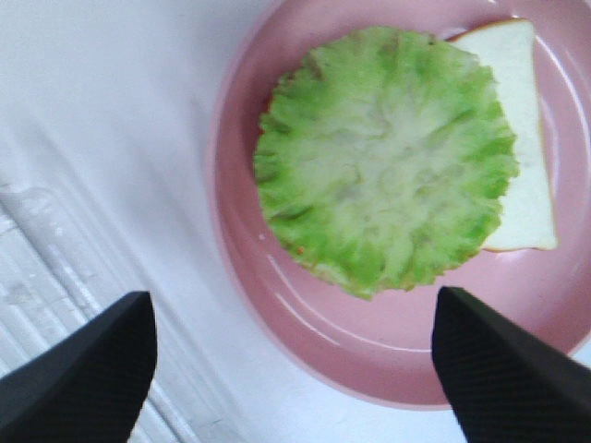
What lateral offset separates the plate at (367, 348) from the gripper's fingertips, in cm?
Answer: Right by 3.9 cm.
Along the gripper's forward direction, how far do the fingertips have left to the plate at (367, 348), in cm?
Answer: 8.7 cm.
